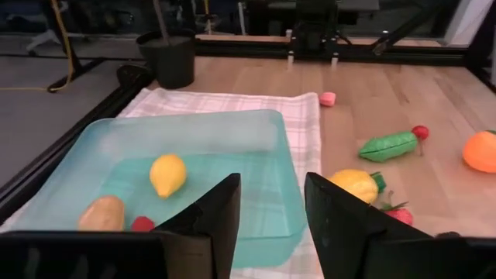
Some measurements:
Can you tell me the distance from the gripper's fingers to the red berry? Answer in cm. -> 20.2 centimeters
